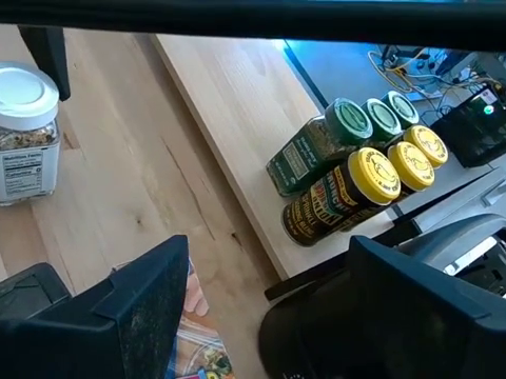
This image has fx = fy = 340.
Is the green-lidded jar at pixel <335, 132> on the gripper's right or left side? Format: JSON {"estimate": "right"}
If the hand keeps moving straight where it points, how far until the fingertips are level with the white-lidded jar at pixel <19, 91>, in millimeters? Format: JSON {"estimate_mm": 112}
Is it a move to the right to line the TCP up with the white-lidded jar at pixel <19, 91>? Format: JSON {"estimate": false}
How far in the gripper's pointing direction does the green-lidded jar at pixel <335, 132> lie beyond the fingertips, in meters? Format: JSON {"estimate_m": 0.202}
